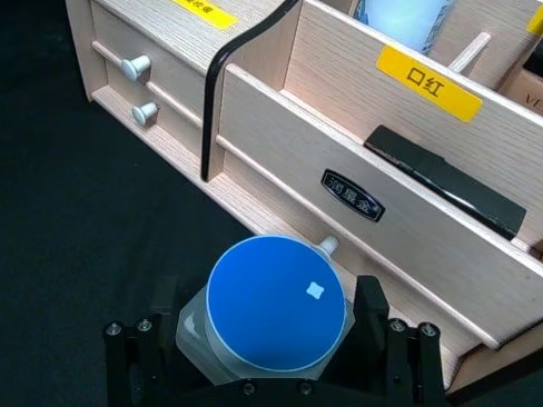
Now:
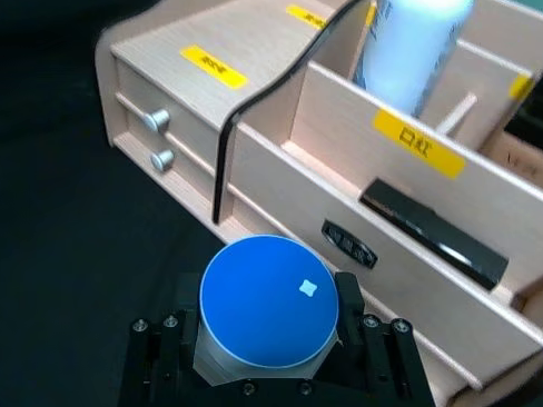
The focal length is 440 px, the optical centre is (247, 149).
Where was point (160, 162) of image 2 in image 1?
[143, 116]
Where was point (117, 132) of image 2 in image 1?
[96, 86]
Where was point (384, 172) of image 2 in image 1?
[389, 119]
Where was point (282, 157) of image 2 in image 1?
[276, 100]
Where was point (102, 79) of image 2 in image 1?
[75, 24]
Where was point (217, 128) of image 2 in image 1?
[203, 71]
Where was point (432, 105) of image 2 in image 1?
[440, 46]
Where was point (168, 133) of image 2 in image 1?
[150, 83]
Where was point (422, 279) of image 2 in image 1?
[435, 230]
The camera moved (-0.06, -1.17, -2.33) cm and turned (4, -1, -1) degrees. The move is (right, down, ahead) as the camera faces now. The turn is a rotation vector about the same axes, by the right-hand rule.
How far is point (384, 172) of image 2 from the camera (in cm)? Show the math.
In image 1: (389, 119)
Lens distortion: small
Corrected for the turn = (389, 119) rotated by (-4, 1, 1) degrees = (397, 152)
Shift in y = 152 - 172 = -20 px
Pixels from centre = 152 - 149 = 3 px
Depth = (focal length * move down - pixels from centre * move ahead) / shift = (440 * (-1.17) - 3 * (-2.33)) / (-20) = (-514.8 - (-6.99)) / (-20) = -507.81 / (-20) = 25.4 cm
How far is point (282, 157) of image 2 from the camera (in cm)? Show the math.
In image 1: (276, 100)
Lens distortion: small
Corrected for the turn = (276, 100) rotated by (-4, 1, 1) degrees = (284, 131)
Shift in y = 131 - 157 = -26 px
Pixels from centre = 131 - 149 = -18 px
Depth = (focal length * move down - pixels from centre * move ahead) / shift = (440 * (-1.17) - (-18) * (-2.33)) / (-26) = (-514.8 - 41.94) / (-26) = -556.74 / (-26) = 21.4 cm
